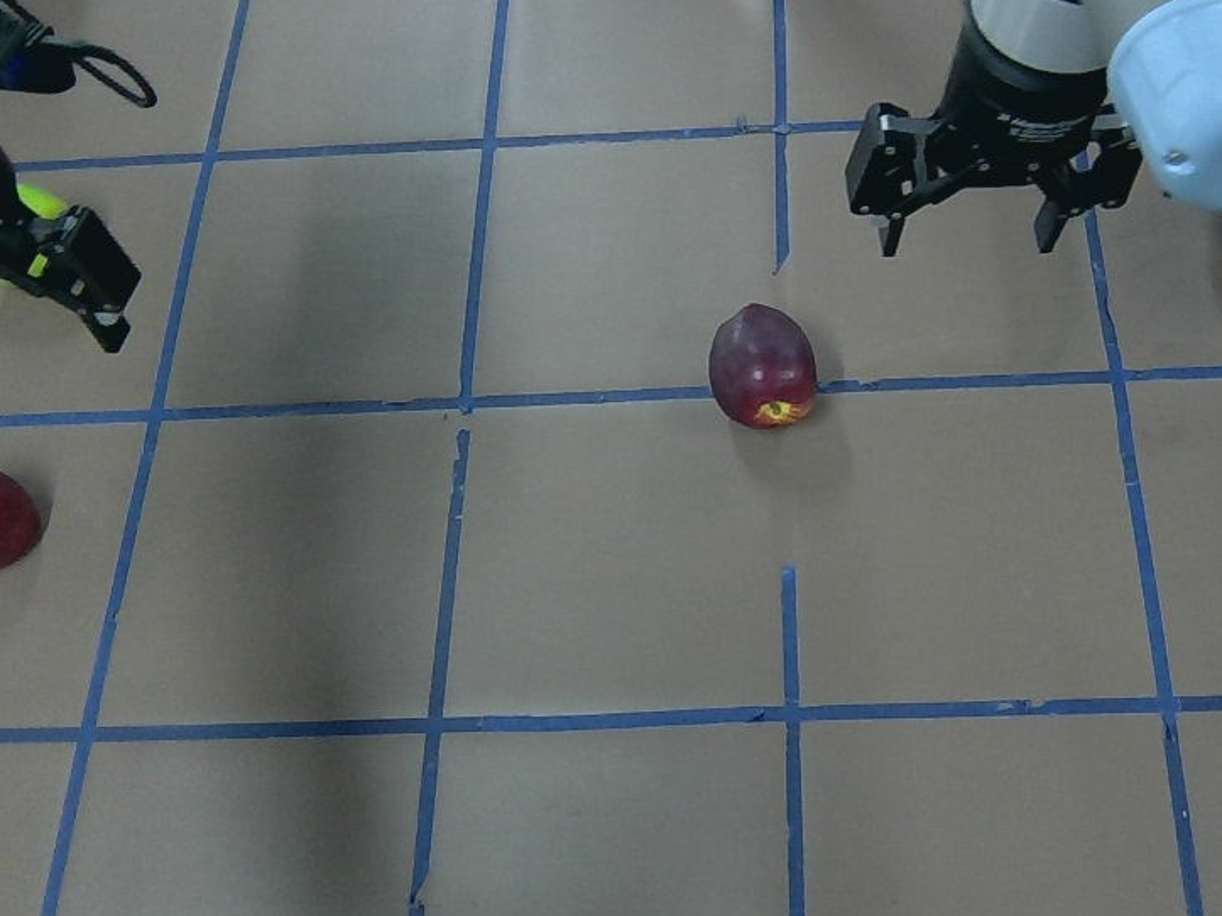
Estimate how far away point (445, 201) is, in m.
0.975
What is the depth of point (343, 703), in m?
0.803
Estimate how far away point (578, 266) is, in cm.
94.3
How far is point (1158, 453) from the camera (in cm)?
84.5
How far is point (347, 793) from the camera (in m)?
0.778
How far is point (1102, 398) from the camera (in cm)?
86.8
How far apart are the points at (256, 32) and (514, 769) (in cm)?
70.2
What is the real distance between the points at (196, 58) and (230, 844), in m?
0.674
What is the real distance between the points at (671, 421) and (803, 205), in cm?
21.3
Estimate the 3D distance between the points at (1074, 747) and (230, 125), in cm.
84.2
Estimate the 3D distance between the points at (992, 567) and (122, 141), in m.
0.814
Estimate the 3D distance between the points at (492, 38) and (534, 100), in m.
0.084
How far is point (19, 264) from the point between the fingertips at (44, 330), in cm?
8.1
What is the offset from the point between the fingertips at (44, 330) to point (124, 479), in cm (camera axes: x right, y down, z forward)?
-4.8, 10.0, 17.7
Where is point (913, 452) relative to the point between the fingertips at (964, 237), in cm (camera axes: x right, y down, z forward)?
-0.6, 13.1, 17.5
